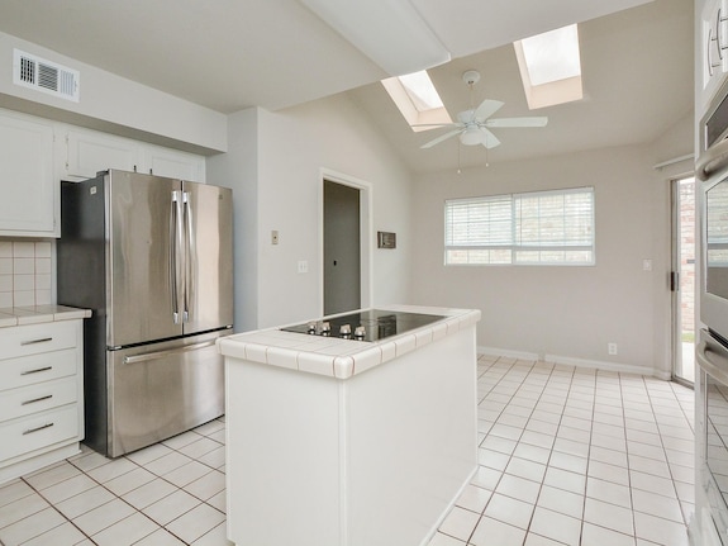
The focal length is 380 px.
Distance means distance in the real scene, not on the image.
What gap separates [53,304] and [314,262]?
79.8 inches

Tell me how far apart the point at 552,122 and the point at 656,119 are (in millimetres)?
897

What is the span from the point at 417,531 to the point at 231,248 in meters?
2.35

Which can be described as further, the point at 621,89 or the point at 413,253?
the point at 413,253

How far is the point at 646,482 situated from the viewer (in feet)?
7.02

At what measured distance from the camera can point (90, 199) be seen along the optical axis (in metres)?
2.48

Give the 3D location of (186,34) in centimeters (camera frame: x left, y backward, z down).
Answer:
(104, -225, -140)

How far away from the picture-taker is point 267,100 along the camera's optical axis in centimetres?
310

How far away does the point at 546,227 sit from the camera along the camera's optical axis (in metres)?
4.60

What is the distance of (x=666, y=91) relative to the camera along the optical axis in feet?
10.9

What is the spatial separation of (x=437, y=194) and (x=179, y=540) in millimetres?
4691

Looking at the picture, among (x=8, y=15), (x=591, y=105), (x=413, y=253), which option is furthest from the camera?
(x=413, y=253)

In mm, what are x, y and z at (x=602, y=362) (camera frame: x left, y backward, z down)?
(-2687, -4312, 1015)

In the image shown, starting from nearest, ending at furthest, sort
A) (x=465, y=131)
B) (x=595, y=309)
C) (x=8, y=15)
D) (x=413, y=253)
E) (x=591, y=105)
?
(x=8, y=15) → (x=465, y=131) → (x=591, y=105) → (x=595, y=309) → (x=413, y=253)

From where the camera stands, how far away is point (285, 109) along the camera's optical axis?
343cm

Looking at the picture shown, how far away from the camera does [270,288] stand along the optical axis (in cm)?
327

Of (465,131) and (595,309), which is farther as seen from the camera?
(595,309)

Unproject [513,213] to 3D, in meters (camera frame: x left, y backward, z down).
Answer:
(-1.88, -4.81, -0.75)

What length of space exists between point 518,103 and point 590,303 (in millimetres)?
2350

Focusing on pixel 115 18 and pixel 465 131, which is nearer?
pixel 115 18

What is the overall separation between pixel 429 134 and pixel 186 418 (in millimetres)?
3862

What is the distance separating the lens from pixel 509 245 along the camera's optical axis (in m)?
4.85

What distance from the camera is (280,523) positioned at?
1.42m
